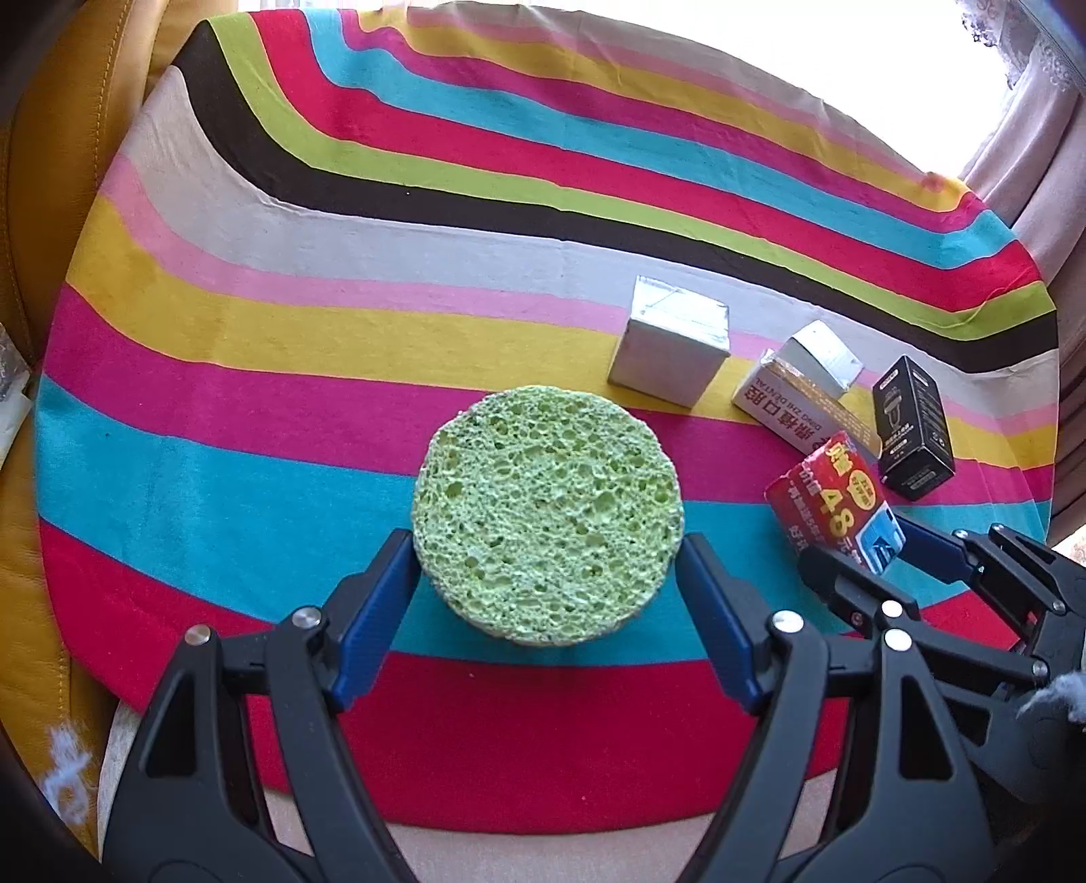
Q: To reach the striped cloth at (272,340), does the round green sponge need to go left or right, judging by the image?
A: left
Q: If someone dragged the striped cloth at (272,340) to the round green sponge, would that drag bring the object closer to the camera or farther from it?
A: closer
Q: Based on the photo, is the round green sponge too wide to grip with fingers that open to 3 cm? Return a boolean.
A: true
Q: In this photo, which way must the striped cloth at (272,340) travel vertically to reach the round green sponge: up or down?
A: down
